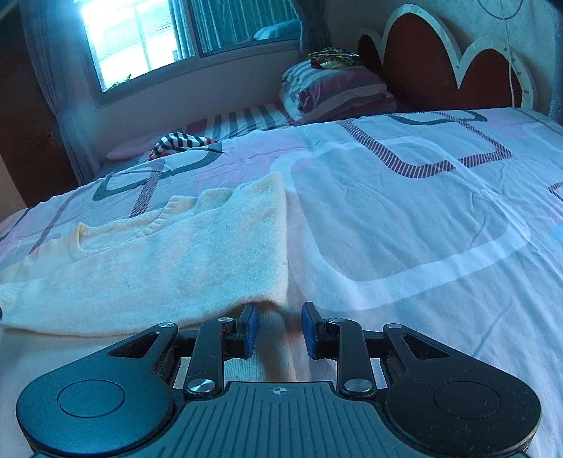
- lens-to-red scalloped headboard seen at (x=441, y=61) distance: 88.7 centimeters
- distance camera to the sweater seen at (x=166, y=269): 21.6 centimeters
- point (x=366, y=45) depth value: 145.8 centimeters
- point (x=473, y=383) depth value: 4.6 centimeters
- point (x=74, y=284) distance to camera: 21.9 centimeters
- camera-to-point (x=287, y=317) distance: 15.9 centimeters
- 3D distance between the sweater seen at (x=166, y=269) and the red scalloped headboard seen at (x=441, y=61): 134.6 centimeters
